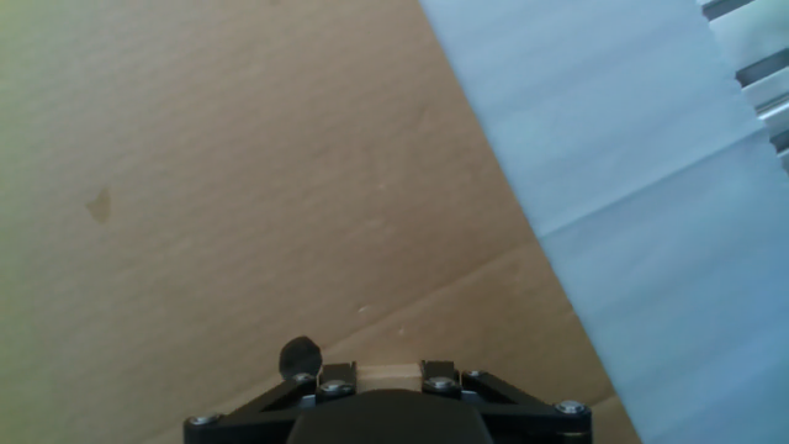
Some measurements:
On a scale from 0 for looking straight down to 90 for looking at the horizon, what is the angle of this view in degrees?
3°
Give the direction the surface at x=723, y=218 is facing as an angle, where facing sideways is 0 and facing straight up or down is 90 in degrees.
90°
